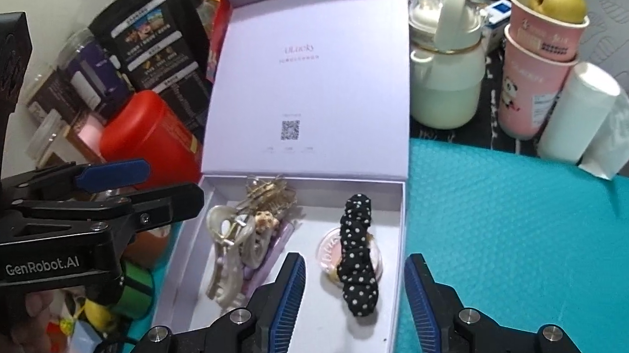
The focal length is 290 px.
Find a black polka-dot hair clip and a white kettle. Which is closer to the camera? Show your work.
Black polka-dot hair clip: at (356, 275), depth ≈ 21.2 cm
White kettle: at (447, 53), depth ≈ 25.3 cm
Depths: 21.2 < 25.3
Closer to the camera: black polka-dot hair clip
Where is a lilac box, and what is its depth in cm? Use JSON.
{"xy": [314, 66], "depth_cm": 26.9}
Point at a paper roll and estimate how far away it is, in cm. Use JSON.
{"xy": [590, 91], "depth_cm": 19.9}
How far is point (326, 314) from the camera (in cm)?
24.8
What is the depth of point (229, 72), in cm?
29.4
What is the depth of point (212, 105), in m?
0.296
